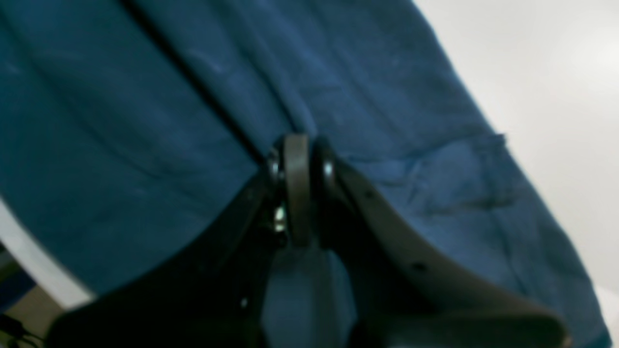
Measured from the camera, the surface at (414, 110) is 0.127 m away.
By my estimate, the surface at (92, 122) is 0.110 m from the camera.
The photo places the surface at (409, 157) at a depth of 0.129 m.
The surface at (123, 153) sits 0.114 m from the camera.
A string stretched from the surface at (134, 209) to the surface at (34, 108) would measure 0.057 m.
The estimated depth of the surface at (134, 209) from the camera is 0.118 m.
